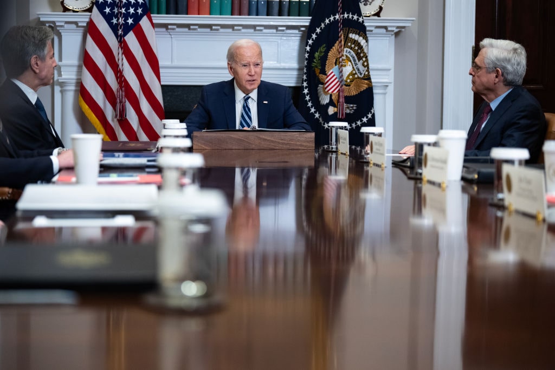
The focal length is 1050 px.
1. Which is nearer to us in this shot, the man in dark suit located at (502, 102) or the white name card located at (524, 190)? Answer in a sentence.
Of the white name card located at (524, 190) and the man in dark suit located at (502, 102), the one nearer the lens is the white name card.
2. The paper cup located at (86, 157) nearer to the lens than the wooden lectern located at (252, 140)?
yep
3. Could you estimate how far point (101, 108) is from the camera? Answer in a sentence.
In camera coordinates, point (101, 108) has a depth of 6.07 m.
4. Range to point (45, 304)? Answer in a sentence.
The range from the camera to point (45, 304) is 2.03 m.
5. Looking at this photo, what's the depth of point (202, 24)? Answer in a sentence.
Point (202, 24) sits 6.17 m from the camera.
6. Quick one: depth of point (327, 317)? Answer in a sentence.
The z-distance from the camera to point (327, 317) is 2.06 m.
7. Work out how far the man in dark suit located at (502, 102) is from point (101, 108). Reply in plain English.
Straight-line distance, the man in dark suit located at (502, 102) to point (101, 108): 2.68 m.
